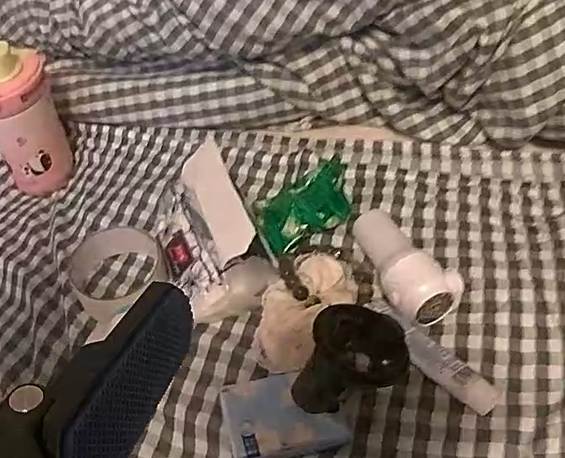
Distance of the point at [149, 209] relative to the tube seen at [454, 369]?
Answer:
302 millimetres
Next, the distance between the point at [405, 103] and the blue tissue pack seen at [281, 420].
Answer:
320 millimetres
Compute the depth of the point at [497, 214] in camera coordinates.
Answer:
404 millimetres
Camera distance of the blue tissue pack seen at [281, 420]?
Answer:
302 millimetres
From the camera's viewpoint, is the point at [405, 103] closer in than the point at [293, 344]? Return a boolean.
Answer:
false
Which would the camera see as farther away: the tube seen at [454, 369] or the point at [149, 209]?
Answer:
the point at [149, 209]
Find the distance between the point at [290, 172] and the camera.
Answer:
478 millimetres
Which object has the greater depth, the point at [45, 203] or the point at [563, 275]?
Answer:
the point at [45, 203]
